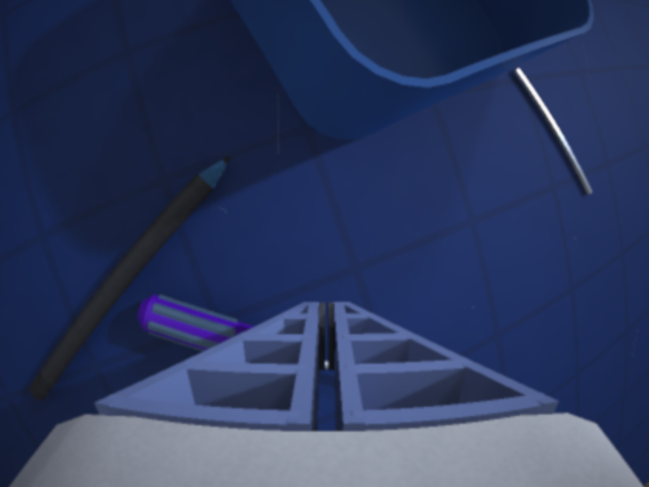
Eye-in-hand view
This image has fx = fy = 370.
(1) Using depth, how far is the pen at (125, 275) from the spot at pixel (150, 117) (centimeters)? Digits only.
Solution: 5.6
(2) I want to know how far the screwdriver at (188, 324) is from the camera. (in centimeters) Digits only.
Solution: 11.0
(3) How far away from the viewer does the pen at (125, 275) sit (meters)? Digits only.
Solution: 0.109
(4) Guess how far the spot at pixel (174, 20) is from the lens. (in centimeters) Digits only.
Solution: 11.3
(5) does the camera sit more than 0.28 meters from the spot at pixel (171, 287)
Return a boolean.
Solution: false
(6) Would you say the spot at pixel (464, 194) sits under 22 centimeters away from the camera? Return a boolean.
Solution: true
